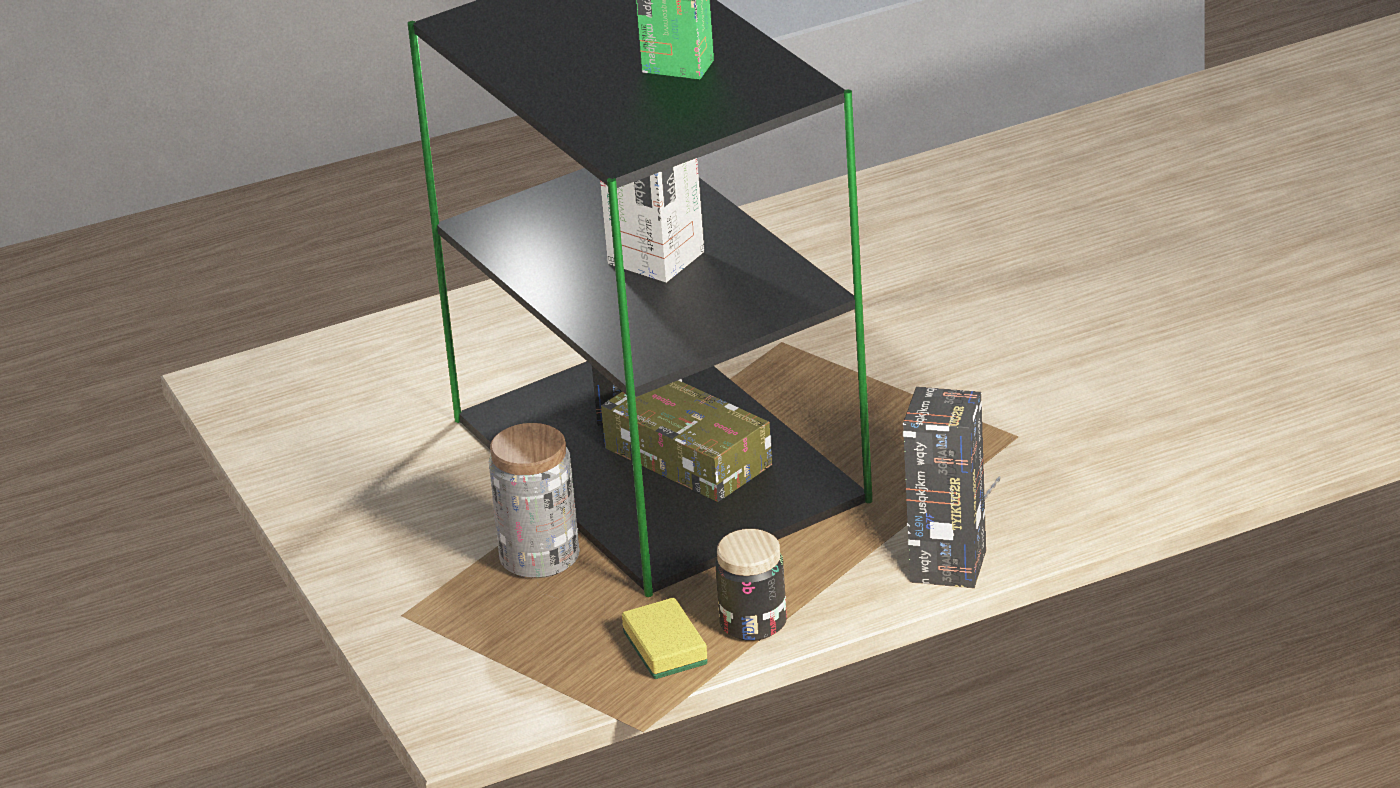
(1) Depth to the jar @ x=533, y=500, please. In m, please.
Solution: 4.21 meters
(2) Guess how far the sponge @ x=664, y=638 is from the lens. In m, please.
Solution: 4.13 meters
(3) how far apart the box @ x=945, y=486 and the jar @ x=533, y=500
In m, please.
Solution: 0.42 meters
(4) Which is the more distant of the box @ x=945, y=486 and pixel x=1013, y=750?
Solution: pixel x=1013, y=750
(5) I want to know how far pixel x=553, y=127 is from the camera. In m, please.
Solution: 4.05 meters
